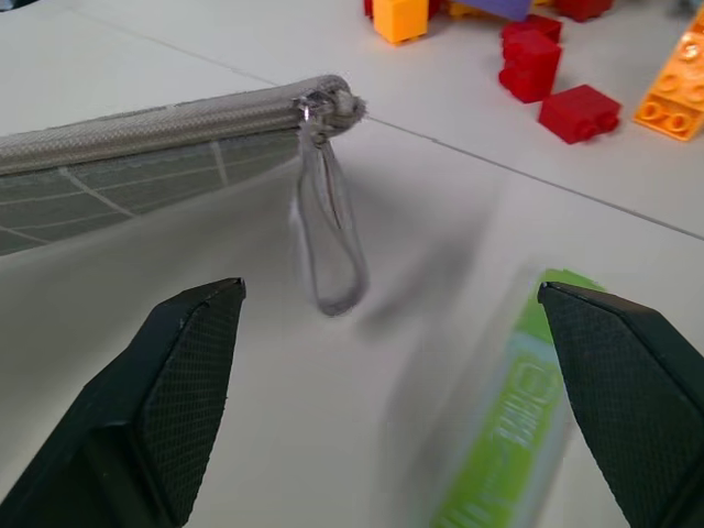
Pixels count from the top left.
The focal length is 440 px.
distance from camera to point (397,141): 0.259 m
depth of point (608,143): 0.240 m
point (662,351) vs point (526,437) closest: point (662,351)
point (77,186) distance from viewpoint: 0.134 m
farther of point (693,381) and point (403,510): point (403,510)
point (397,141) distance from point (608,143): 0.118 m
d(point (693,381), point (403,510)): 0.098 m
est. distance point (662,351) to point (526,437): 0.083 m
